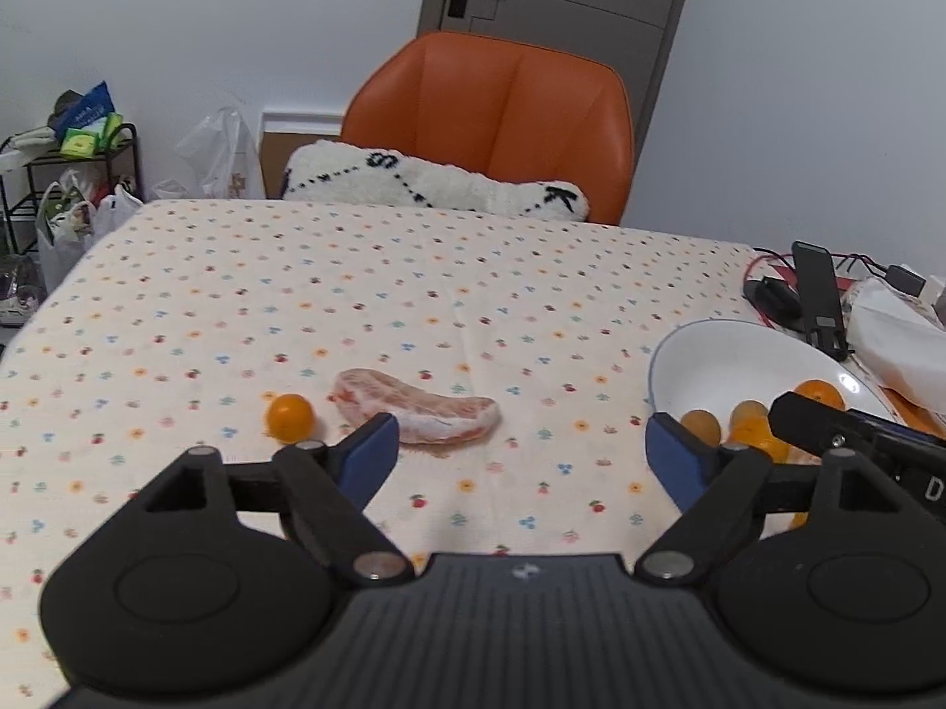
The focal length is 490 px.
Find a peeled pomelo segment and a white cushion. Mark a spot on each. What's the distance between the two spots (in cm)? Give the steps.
Peeled pomelo segment: pixel (417, 415), depth ≈ 23.3 cm
White cushion: pixel (430, 189), depth ≈ 70.7 cm
Gap in the image plane ≈ 24.1 cm
Depth gap = 70.7 - 23.3 = 47.4 cm
Straight-line distance = √(gap in the image plane² + depth gap²) = √(24.1² + 47.4²) = 53.2 cm
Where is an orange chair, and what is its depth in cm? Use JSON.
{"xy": [490, 126], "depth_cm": 79.2}
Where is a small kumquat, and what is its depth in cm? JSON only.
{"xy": [288, 417], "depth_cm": 21.5}
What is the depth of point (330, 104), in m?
1.47
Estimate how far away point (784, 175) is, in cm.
111.3
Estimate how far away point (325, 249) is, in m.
0.38
